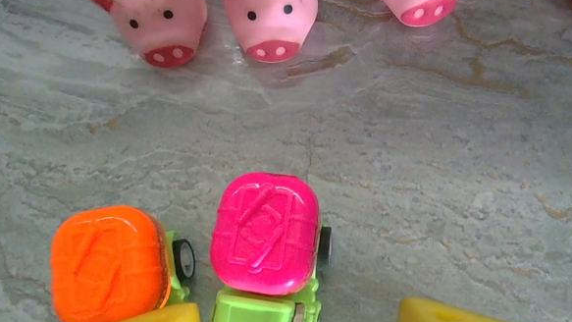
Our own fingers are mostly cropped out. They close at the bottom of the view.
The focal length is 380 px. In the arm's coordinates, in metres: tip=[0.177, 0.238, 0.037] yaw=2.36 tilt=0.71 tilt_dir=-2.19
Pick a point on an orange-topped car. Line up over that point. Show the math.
Orange-topped car: pixel (109, 262)
Going straight down, the gripper lands at: (300, 319)
Error right in the picture: about -0.042 m
Error up in the picture: about 0.014 m
Picture right, in the arm's axes = (cos(yaw), sin(yaw)) = (cos(2.36), sin(2.36)) = (-0.710, 0.704)
Picture up, in the arm's axes = (-sin(yaw), cos(yaw)) = (-0.704, -0.710)
Move = error right * picture right + error up * picture up = -0.042 * (-0.710, 0.704) + 0.014 * (-0.704, -0.710) = (0.020, -0.040) m
New position = tip + move = (0.177, 0.238) + (0.020, -0.040) = (0.197, 0.198) m
Length of the move = sqrt(0.020^2 + (-0.040)^2) = 0.045 m
Lined up already (within 0.02 m)? 0.045 >= 0.02, so no
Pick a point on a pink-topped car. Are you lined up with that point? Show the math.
Pink-topped car: pixel (265, 233)
Going straight down, the gripper lands at: (300, 319)
Error right in the picture: about -0.006 m
Error up in the picture: about 0.021 m
Picture right, in the arm's axes = (cos(yaw), sin(yaw)) = (cos(2.36), sin(2.36)) = (-0.710, 0.704)
Picture up, in the arm's axes = (-sin(yaw), cos(yaw)) = (-0.704, -0.710)
Move = error right * picture right + error up * picture up = -0.006 * (-0.710, 0.704) + 0.021 * (-0.704, -0.710) = (-0.011, -0.019) m
New position = tip + move = (0.177, 0.238) + (-0.011, -0.019) = (0.166, 0.219) m
Length of the move = sqrt((-0.011)^2 + (-0.019)^2) = 0.022 m
Lined up (within 0.02 m)? 0.022 >= 0.02, so no
